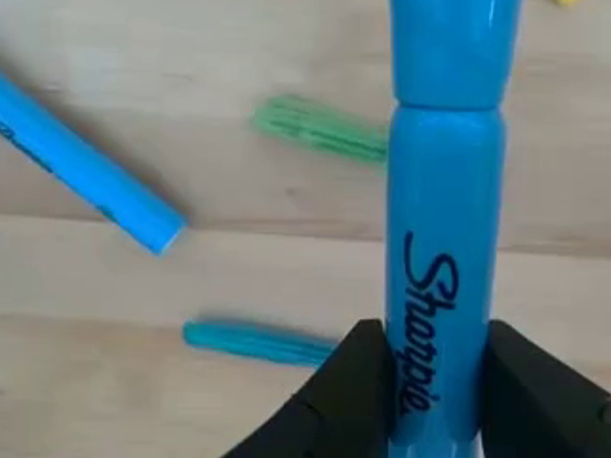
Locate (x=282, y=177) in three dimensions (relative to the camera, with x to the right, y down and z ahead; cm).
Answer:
(-0.8, -1.9, 23.9)

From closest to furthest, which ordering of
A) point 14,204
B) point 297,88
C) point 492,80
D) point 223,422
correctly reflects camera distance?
point 492,80 → point 297,88 → point 14,204 → point 223,422

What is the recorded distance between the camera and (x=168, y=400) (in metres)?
0.287

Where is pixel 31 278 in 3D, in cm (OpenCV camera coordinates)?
(-11.4, 2.1, 27.5)

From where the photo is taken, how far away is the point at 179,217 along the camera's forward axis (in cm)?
24.4

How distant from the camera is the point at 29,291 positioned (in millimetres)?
277

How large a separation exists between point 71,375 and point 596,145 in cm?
24.4

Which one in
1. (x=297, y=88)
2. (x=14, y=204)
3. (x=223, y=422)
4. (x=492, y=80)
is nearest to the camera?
(x=492, y=80)

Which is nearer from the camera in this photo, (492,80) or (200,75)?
(492,80)

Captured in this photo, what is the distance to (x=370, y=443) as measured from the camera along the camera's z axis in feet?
0.209

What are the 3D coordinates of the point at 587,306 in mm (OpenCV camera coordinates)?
(113, 31, 235)

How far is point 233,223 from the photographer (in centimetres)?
24.9

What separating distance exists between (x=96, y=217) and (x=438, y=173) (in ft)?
0.668

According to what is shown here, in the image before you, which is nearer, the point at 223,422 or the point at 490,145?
the point at 490,145

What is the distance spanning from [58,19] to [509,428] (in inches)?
8.51

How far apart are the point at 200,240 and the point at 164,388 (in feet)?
0.253

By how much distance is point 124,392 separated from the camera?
0.289 metres

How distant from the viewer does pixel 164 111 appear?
0.238 meters

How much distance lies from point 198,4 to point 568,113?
0.135m

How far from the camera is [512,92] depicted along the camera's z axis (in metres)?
0.212

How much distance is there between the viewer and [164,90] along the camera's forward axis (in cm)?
23.5

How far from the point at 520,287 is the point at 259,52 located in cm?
13.4

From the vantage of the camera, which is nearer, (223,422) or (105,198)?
(105,198)
